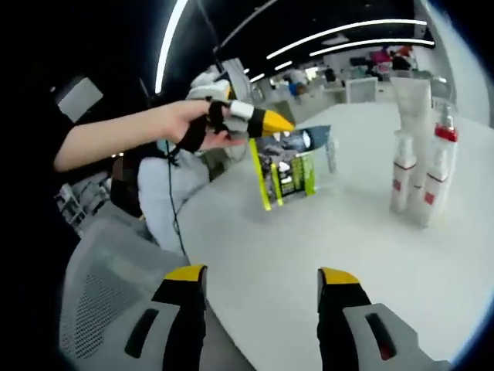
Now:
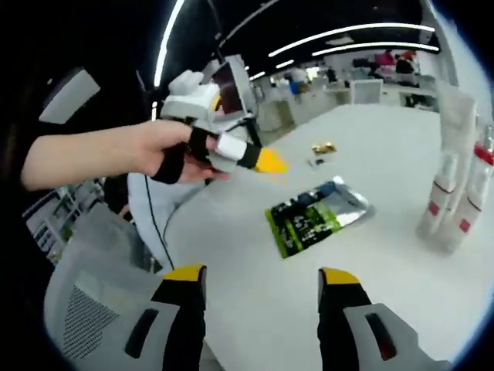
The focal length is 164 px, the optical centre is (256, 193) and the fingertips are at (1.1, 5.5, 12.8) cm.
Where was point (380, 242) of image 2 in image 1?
[356, 217]
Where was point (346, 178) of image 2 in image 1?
[338, 167]
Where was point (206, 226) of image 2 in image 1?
[212, 215]
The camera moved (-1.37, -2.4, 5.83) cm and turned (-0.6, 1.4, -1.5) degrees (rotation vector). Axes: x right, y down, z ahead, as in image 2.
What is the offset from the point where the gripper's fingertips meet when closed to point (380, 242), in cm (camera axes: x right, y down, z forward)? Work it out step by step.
In image 1: (356, 217)
Lens distortion: too large to triangulate
Depth by eye ≈ 15.6 cm
Right of the camera ≈ 15.8 cm
Down from the camera ≈ 6.2 cm
From the fingertips = (right, down, depth) − fingertips = (15.8, 6.2, 15.6) − (1.1, 5.5, 12.8) = (14.7, 0.7, 2.8) cm
Between the fingers? no
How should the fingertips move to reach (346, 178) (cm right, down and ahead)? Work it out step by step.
In image 1: (338, 167)
Lens distortion: too large to triangulate
Depth by eye ≈ 28.5 cm
Right of the camera ≈ 17.8 cm
Down from the camera ≈ -2.9 cm
From the fingertips = (right, down, depth) − fingertips = (17.8, -2.9, 28.5) − (1.1, 5.5, 12.8) = (16.7, -8.4, 15.7) cm
Between the fingers? no
